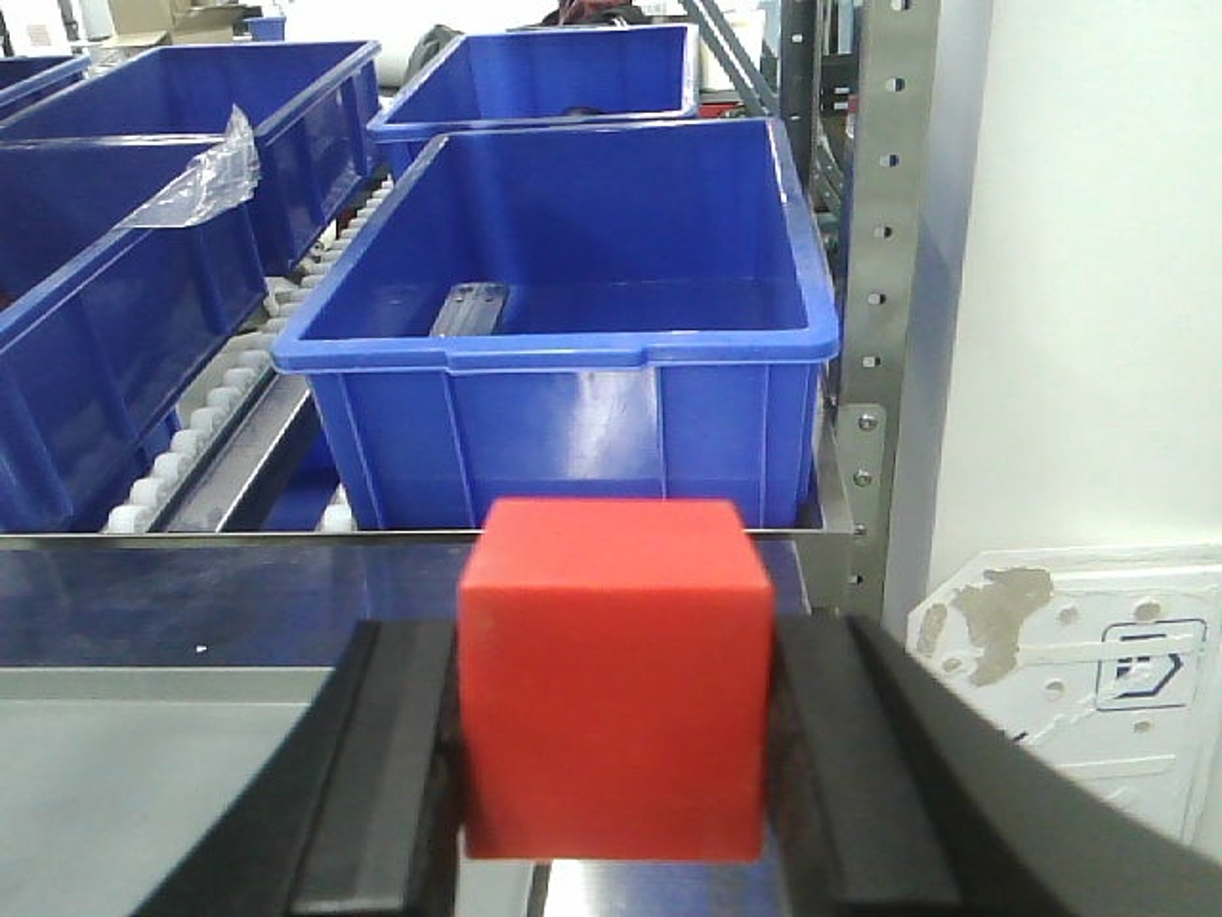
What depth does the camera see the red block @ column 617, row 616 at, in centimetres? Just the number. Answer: 9.6
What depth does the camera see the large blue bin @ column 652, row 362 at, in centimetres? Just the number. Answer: 56.3
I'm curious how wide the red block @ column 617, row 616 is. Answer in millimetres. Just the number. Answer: 33
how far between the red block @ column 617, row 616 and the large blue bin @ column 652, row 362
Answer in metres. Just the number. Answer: 0.471
